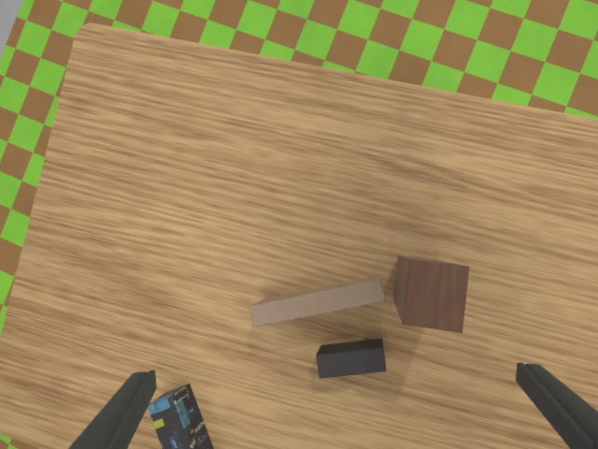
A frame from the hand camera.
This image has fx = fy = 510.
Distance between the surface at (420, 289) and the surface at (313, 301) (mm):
110
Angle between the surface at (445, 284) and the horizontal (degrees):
0
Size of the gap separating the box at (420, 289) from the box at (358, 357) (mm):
35
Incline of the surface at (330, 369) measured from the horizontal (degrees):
0
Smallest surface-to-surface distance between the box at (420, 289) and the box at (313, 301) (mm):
8
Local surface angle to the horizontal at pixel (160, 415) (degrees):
0
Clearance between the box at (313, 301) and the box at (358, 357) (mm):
33
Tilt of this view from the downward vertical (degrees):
9
